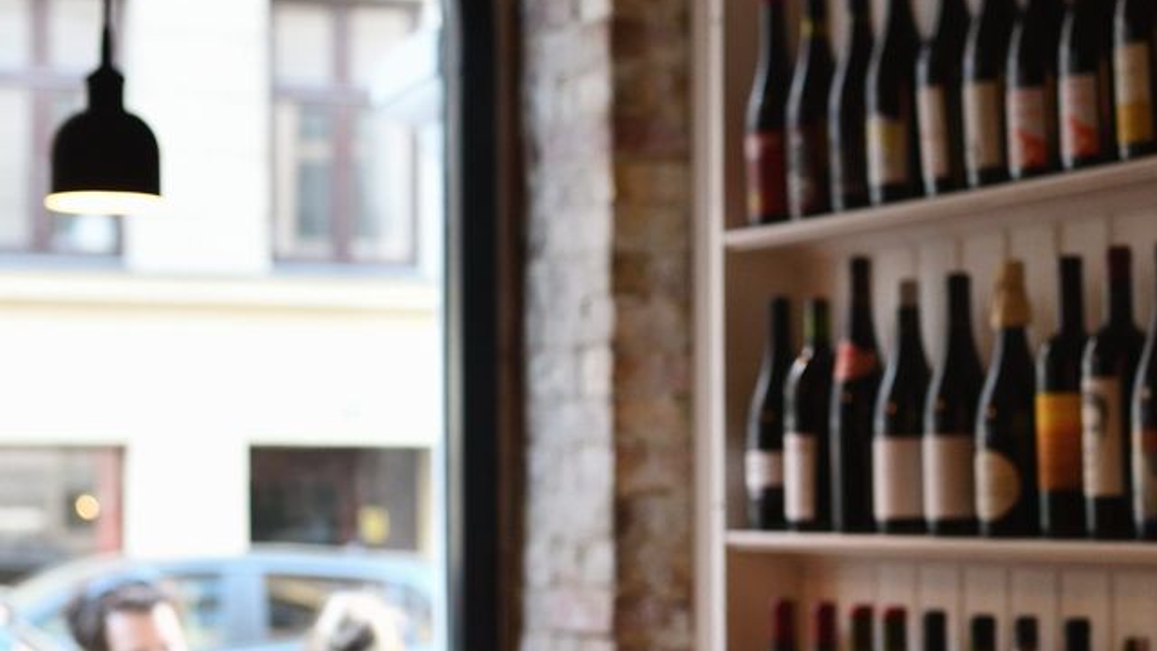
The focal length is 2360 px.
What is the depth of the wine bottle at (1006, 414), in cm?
318.6
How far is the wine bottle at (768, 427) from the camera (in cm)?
359.6
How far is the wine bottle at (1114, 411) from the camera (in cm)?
291.2
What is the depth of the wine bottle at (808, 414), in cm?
349.9
